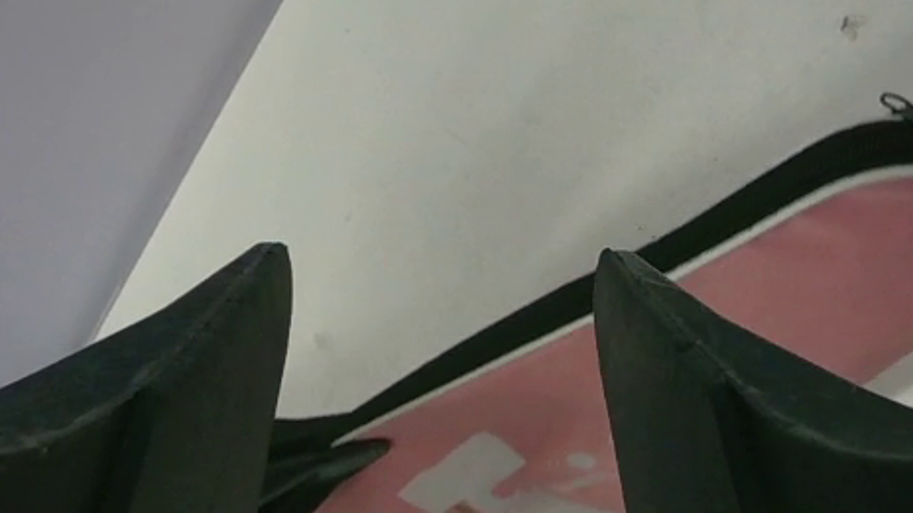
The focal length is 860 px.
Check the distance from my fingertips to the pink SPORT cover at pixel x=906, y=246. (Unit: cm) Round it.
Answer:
20
